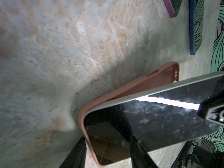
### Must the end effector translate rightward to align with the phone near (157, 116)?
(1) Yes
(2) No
(1)

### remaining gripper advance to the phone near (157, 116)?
7 mm.

